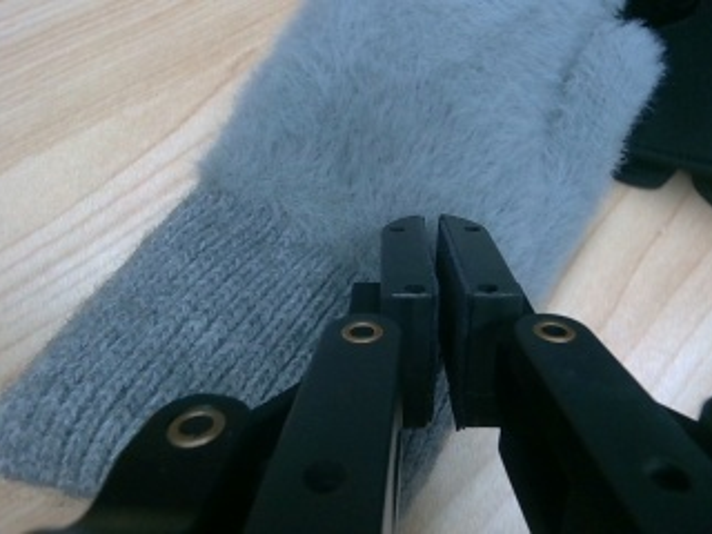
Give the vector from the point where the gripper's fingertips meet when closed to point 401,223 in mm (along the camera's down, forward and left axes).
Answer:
(-12, 0, 9)

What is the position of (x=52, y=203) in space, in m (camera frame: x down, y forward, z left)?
(-0.017, 0.139, 0.083)

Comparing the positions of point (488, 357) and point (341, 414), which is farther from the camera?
point (488, 357)

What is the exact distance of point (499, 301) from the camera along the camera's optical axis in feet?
0.259

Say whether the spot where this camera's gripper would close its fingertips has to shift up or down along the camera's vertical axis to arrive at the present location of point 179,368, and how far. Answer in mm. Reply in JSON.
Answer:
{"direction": "down", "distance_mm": 19}

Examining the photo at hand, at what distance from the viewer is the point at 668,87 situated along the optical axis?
138mm

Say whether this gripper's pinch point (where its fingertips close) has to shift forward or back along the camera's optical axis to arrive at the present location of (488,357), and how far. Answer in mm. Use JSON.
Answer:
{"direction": "back", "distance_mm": 30}

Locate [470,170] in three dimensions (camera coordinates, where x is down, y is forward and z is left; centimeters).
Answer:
(-2.6, 12.9, -3.1)

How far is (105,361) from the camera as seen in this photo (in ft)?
0.349

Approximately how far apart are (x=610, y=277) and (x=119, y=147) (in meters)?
0.148

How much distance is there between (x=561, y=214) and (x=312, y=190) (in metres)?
0.068

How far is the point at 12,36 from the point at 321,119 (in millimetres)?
101

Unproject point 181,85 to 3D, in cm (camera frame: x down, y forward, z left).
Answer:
(-5.5, 15.2, 5.3)

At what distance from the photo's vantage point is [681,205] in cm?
14.3

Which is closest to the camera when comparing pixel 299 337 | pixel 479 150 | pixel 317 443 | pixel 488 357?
pixel 317 443

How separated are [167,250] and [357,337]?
0.063 metres

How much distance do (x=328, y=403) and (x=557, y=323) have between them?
0.038m

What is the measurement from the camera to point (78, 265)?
0.440 feet

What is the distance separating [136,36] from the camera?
0.515 feet

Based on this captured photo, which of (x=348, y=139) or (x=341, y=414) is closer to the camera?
(x=341, y=414)

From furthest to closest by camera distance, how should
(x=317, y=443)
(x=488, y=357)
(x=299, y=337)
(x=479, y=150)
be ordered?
(x=479, y=150) > (x=299, y=337) > (x=488, y=357) > (x=317, y=443)

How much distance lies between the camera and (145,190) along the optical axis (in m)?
0.141

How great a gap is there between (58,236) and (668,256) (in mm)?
174

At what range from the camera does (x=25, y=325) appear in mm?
129

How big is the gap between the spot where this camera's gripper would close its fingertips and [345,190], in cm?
3.6

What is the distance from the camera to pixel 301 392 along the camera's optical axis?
0.063 m

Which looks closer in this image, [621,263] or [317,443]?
[317,443]
